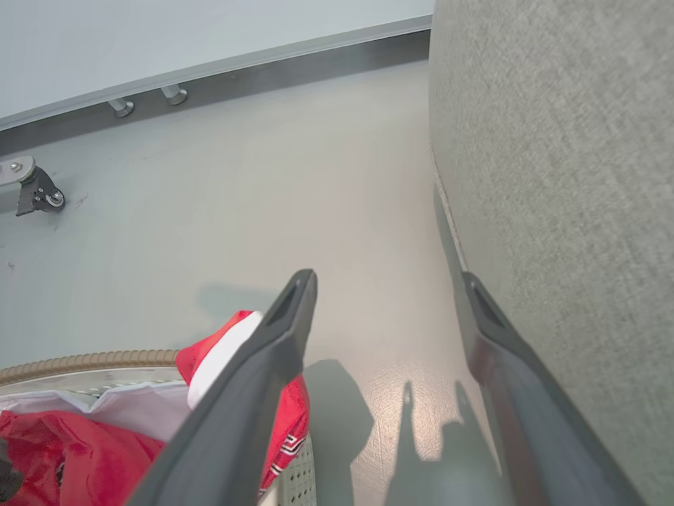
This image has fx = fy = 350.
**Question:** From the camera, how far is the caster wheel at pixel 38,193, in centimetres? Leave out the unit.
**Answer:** 52.8

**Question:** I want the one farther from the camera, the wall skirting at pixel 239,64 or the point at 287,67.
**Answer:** point at 287,67

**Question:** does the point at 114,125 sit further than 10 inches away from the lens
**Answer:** Yep

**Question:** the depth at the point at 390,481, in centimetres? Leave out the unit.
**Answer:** 31.0

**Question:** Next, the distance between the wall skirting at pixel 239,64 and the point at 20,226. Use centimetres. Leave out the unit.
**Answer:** 43.3

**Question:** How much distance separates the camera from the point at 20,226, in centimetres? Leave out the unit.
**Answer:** 57.7

